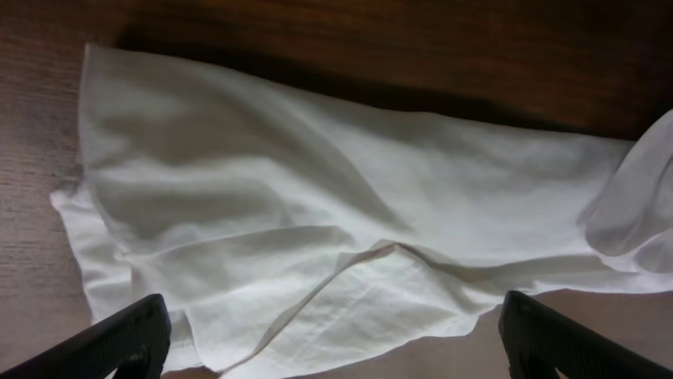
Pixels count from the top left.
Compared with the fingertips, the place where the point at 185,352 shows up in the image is lower.
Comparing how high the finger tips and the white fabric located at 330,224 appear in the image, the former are lower.
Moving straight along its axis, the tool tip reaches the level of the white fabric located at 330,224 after 0.07 meters.
